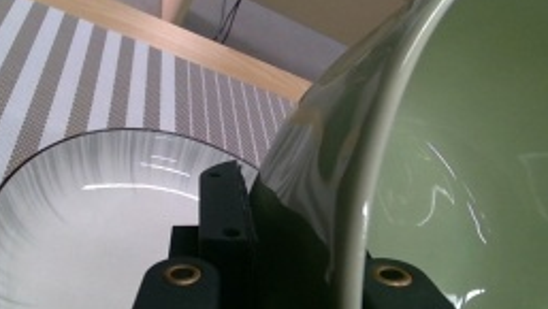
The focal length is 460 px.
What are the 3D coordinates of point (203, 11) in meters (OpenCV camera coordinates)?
(-0.257, -0.512, 1.667)

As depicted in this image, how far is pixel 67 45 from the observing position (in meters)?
0.311

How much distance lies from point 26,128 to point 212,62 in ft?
0.644

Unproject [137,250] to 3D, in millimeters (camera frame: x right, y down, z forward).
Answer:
(-65, 46, 214)

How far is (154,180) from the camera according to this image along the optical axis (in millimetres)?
242

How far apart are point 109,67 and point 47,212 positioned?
0.504 feet

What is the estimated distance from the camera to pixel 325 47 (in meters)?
2.674

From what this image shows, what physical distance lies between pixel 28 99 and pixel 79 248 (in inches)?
4.30

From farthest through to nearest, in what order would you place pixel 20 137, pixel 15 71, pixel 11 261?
1. pixel 15 71
2. pixel 20 137
3. pixel 11 261

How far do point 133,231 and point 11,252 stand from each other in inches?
2.41

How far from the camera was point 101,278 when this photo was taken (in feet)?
0.639

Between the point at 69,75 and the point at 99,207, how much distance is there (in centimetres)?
11.6

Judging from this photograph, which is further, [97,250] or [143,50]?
[143,50]

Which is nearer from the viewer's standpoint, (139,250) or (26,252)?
(26,252)

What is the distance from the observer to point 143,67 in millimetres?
341

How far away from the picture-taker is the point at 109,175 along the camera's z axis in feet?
0.742

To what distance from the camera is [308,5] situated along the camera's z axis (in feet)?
5.413

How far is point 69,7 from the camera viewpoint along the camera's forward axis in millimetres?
350

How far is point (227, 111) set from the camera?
35.8 centimetres

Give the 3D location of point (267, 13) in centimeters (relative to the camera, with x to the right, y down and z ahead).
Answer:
(-4.5, -76.9, 258.9)

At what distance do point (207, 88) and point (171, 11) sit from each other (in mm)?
1476

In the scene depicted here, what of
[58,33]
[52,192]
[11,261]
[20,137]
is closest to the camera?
[11,261]

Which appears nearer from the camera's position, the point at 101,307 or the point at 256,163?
the point at 101,307
